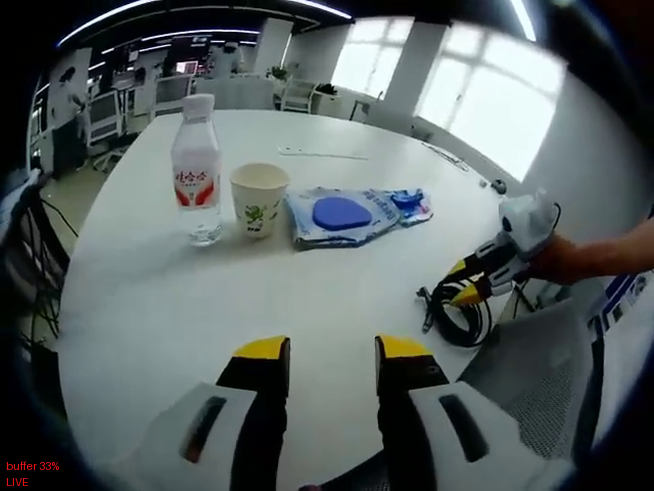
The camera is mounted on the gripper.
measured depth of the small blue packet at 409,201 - 0.44m
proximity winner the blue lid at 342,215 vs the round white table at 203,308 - the round white table
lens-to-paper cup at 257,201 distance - 0.23m
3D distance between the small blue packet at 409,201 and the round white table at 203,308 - 0.42m
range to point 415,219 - 0.43m
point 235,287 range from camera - 0.21m
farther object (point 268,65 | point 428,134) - point 268,65
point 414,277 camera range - 0.31m
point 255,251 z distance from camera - 0.26m
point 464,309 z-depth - 0.28m
